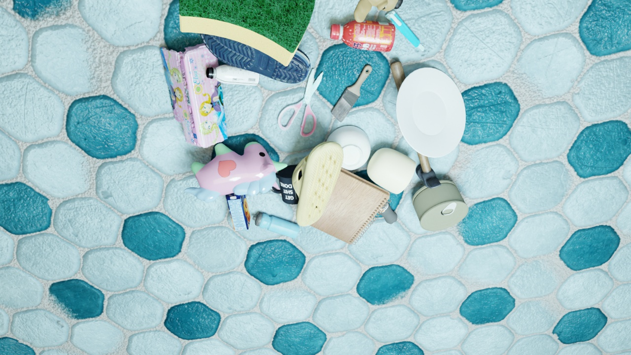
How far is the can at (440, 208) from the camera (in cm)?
118.1
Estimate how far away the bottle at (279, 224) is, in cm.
123.3
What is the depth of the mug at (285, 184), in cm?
116.2
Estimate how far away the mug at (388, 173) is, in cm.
114.2
